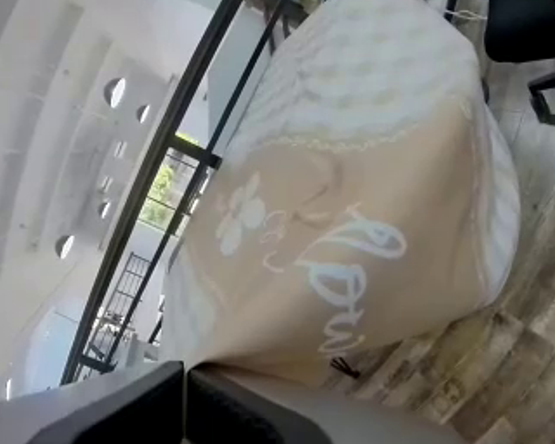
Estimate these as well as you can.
| camera distance difference the spot at (18, 158) vs the spot at (205, 59) | 1.93 m |
| nearer item, the spot at (104, 66) vs the spot at (52, 56) | the spot at (52, 56) |
| the spot at (4, 77) depth from viewpoint | 2.01 m |
| distance camera to the spot at (40, 80) | 2.72 m |
| distance from camera to the spot at (172, 7) | 2.85 m |
